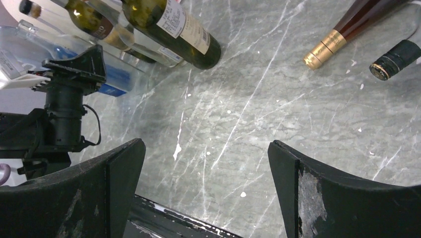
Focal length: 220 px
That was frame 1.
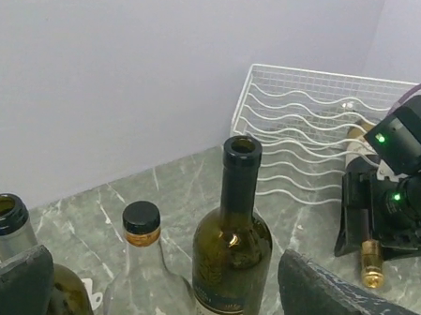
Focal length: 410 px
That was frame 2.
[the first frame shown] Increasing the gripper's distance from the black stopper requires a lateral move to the left.
